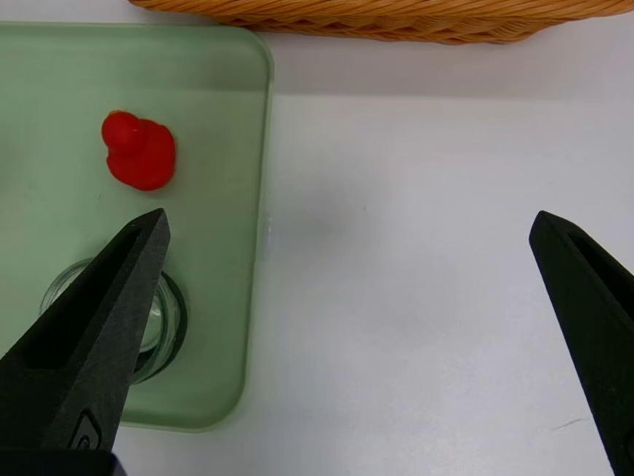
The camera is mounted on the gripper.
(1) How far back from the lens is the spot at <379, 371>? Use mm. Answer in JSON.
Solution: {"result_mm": 298}
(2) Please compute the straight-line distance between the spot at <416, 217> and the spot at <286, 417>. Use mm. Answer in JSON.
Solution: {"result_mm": 154}
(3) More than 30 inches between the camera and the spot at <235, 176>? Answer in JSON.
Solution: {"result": false}
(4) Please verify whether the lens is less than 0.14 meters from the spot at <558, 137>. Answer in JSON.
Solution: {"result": false}
